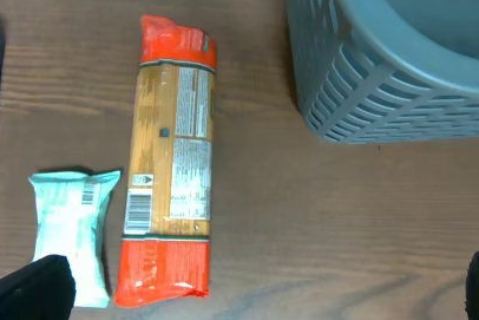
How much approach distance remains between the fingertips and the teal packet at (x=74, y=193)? 234 mm.
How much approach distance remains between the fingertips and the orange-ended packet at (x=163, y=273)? 197 mm.
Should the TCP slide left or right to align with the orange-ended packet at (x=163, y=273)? Left.
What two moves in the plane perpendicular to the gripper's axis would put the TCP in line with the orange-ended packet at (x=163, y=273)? Left: 85 mm, then down: 196 mm.
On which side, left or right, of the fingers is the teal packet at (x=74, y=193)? Left.
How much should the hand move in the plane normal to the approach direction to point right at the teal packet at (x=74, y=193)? Left: 170 mm, then down: 131 mm.
